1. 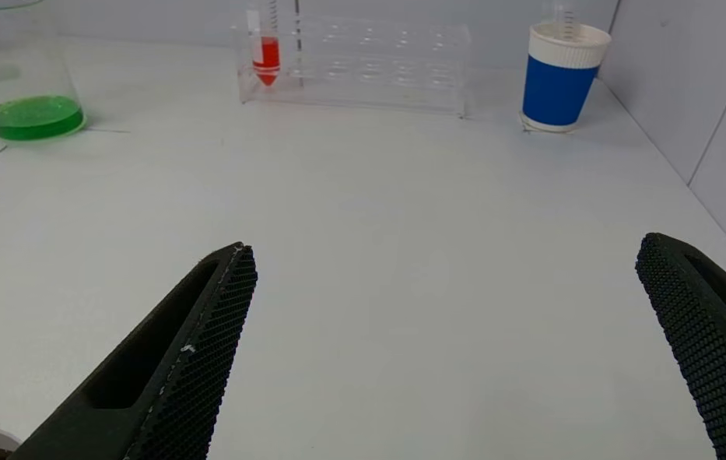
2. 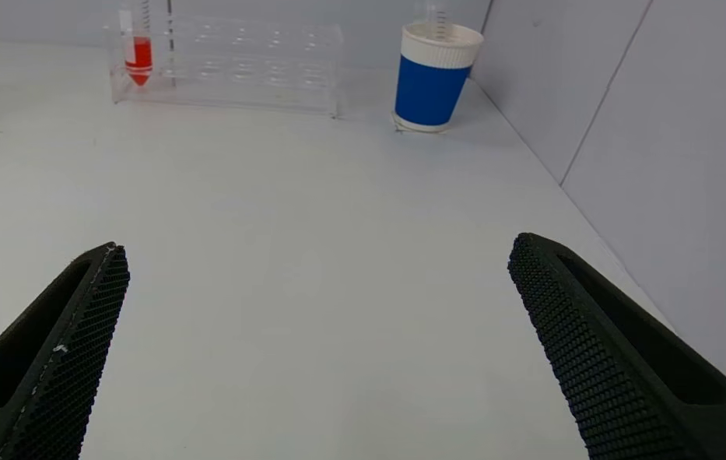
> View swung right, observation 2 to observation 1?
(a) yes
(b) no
b
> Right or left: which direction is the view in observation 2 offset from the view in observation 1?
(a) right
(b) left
a
